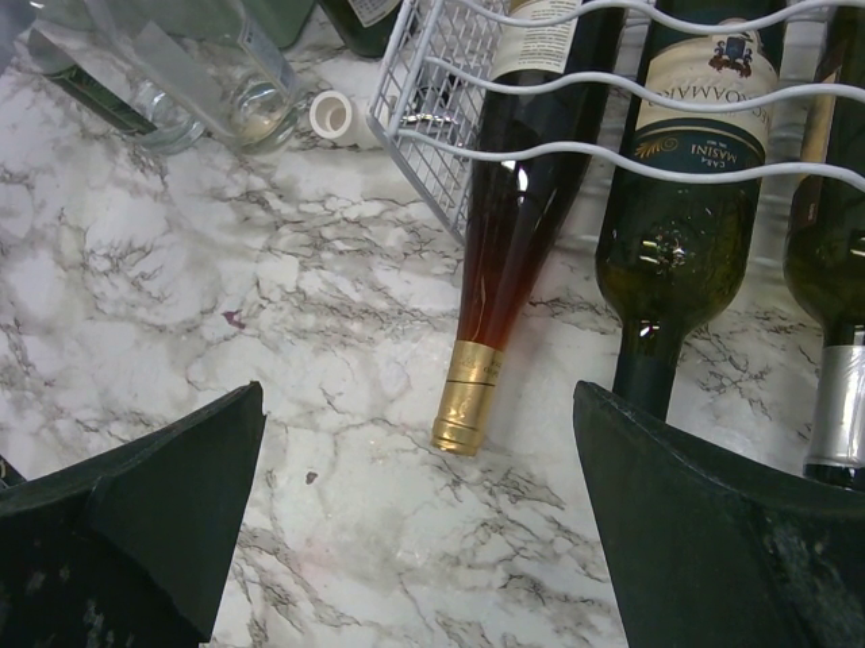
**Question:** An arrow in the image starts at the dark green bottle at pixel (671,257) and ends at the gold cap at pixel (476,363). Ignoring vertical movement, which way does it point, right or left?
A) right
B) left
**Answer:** B

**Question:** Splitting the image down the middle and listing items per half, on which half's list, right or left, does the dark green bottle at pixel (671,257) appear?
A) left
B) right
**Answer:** B

